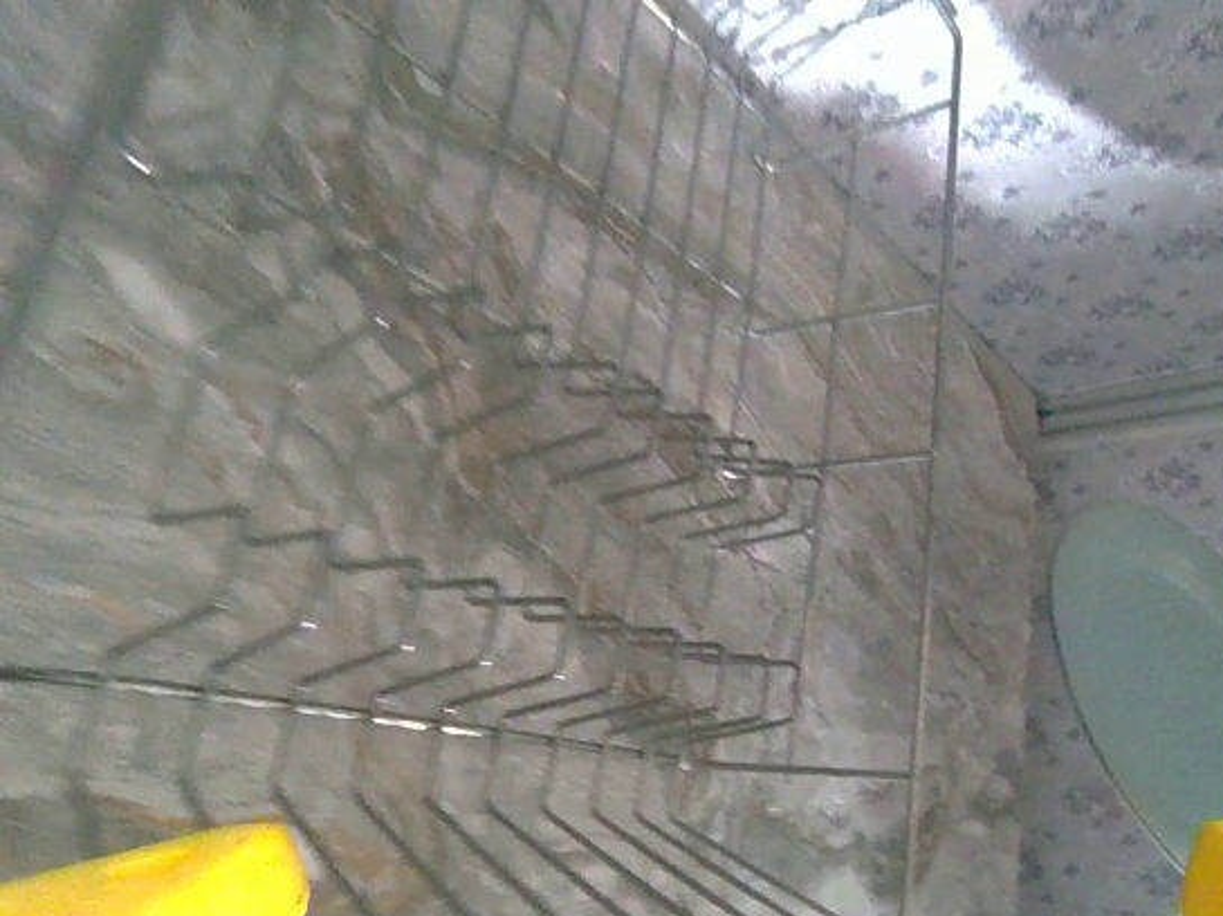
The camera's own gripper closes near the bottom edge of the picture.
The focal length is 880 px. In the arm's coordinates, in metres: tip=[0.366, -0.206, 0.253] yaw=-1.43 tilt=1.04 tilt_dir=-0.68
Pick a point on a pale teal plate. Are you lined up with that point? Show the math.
Pale teal plate: at (1194, 694)
Spot straight below the gripper: (74, 763)
Gap right in the image ~ 0.444 m
Gap up in the image ~ 0.020 m
Image right, in the arm's axes = (cos(yaw), sin(yaw)) = (cos(-1.43), sin(-1.43)) = (0.140, -0.990)
Image up, in the arm's axes = (-sin(yaw), cos(yaw)) = (0.990, 0.140)
Move = gap right * image right + gap up * image up = 0.444 * (0.140, -0.990) + 0.020 * (0.990, 0.140) = (0.082, -0.437) m
Goal = tip + move = (0.366, -0.206) + (0.082, -0.437) = (0.448, -0.643) m
Distance to move = sqrt(0.082**2 + (-0.437)**2) = 0.445 m
Lined up (within 0.02 m)? 0.445 >= 0.02, so no
